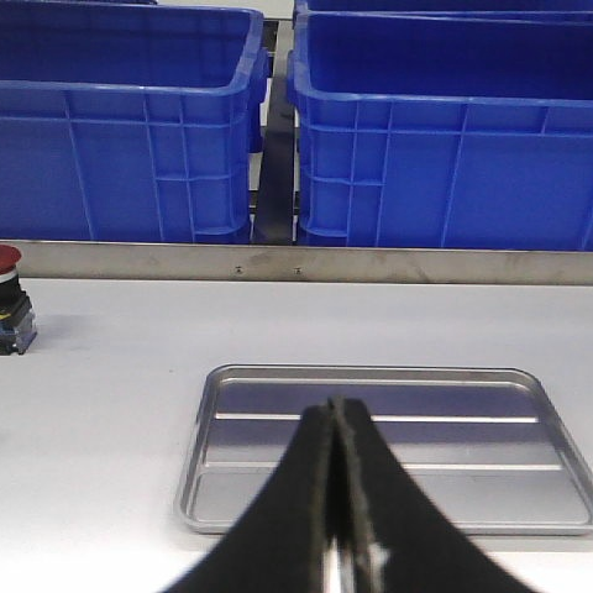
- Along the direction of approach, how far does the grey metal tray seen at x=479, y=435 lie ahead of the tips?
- ~24.1 cm
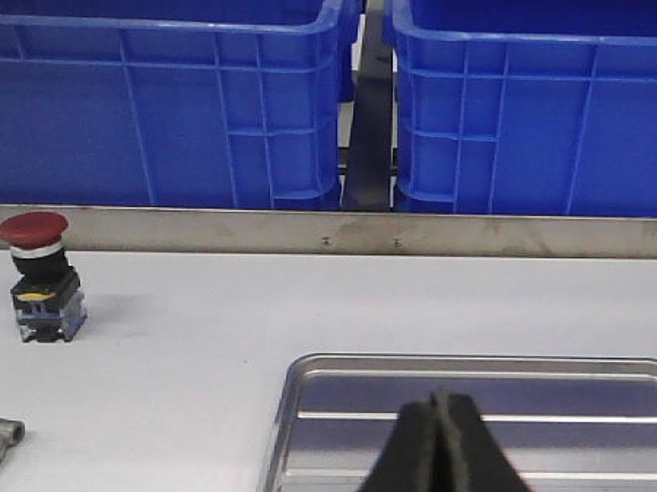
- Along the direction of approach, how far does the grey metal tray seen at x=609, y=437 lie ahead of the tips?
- ~23.9 cm
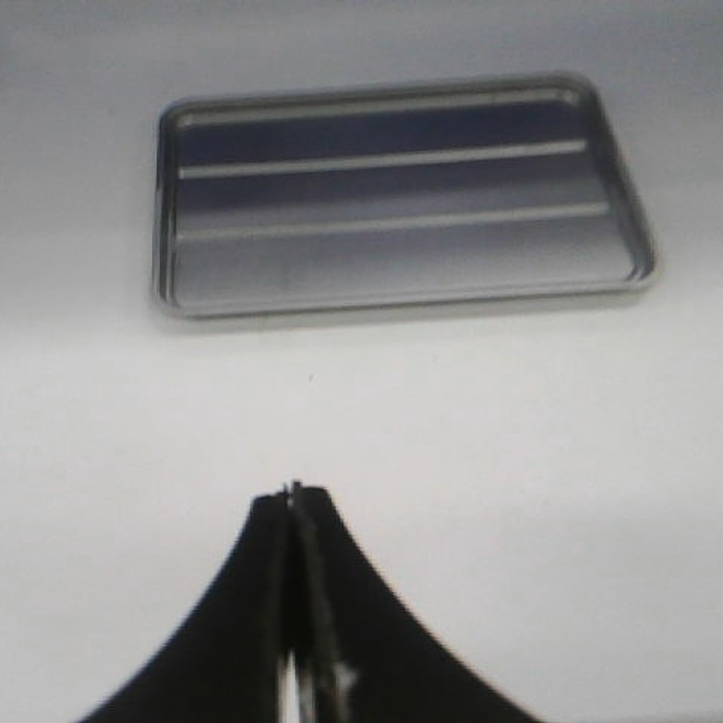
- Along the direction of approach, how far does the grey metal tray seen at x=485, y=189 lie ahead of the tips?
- ~28.5 cm
